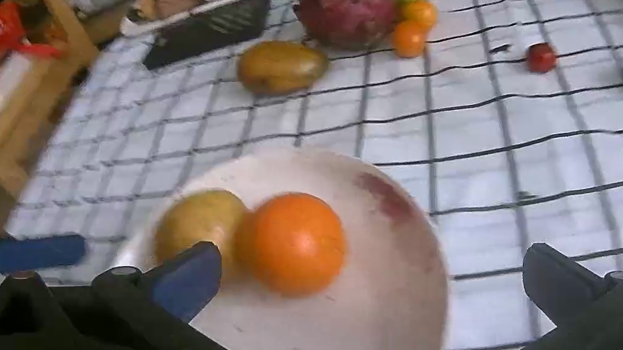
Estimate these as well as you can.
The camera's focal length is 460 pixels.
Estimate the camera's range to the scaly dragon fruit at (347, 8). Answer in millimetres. 334 mm
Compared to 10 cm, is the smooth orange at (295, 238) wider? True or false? false
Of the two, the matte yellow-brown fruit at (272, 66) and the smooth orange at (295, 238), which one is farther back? the matte yellow-brown fruit
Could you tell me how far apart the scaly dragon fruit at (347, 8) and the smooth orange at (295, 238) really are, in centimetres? 19.2 cm
